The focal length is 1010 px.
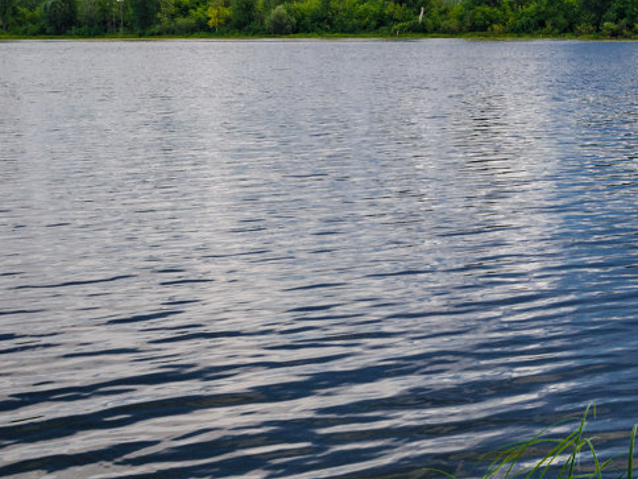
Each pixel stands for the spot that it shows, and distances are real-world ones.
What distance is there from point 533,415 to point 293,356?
130 inches

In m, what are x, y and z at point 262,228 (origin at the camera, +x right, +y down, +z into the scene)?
(-1.06, -0.22, 20.27)

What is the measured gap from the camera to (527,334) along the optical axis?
1306cm

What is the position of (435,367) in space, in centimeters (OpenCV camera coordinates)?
(138, 150, 1190)

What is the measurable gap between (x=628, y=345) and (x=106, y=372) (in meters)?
6.27

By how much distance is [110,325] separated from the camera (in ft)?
45.9

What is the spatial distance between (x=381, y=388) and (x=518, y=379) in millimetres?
1571

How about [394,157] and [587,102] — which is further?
[587,102]

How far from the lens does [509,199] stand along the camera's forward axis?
23009 millimetres

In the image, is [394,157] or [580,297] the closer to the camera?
[580,297]

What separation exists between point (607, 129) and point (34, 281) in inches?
1049

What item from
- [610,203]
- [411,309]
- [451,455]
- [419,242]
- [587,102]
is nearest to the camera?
[451,455]

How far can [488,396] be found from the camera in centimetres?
1089

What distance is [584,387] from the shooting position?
11012mm

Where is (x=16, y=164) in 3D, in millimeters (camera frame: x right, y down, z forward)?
(-8430, -2159, 29975)

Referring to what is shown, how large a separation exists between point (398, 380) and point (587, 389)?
2106 mm

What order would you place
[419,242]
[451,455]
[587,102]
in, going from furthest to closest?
[587,102] → [419,242] → [451,455]

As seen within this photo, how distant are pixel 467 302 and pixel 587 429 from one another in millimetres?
5097

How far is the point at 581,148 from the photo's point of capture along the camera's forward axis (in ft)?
106

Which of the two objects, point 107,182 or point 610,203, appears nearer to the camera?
point 610,203

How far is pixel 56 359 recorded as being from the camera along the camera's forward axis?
496 inches

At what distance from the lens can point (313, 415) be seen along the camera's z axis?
415 inches

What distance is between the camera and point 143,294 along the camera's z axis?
15544 millimetres
